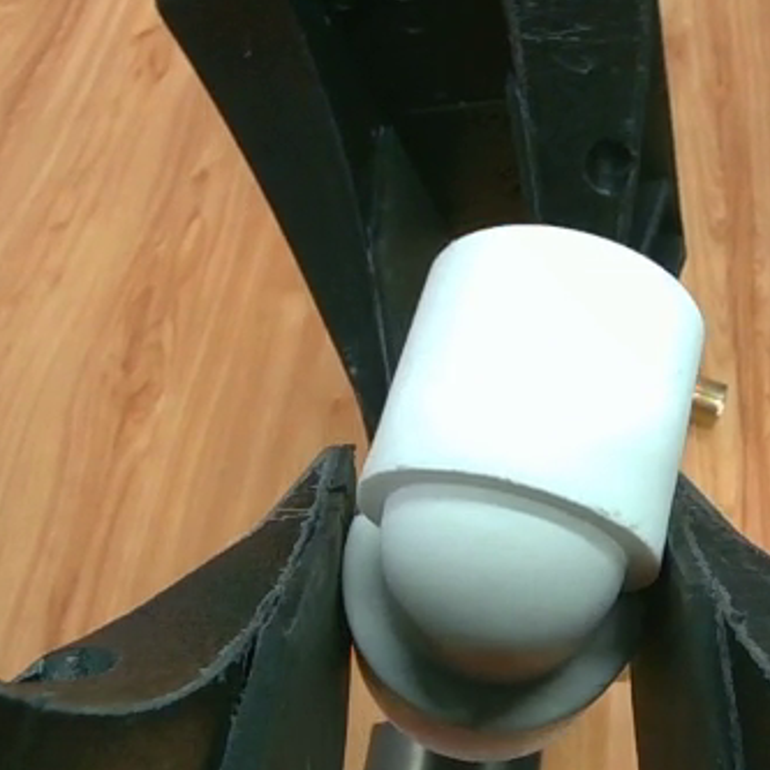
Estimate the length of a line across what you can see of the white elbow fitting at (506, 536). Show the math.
Actual size ≈ 6.2 cm
Opposite edges: (464, 756), (566, 232)
Size in pixels = sqrt((566 - 464)^2 + (756 - 232)^2) = 534 px
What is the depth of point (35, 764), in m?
0.044
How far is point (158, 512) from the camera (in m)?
0.459
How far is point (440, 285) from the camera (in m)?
0.116
